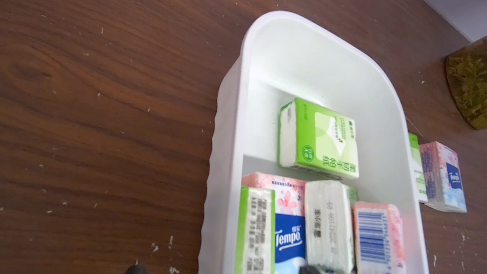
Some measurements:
In this image, the green packet seen at column 317, row 134 sits on the gripper's right.
The lateral move that lines the hand up with the white plastic rounded tub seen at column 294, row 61 is 2.2 in to the right.
The gripper's remaining advance to be level with the white plastic rounded tub is 6.0 in.
To point right at the white plastic rounded tub, the image-frame shift for the gripper is up.
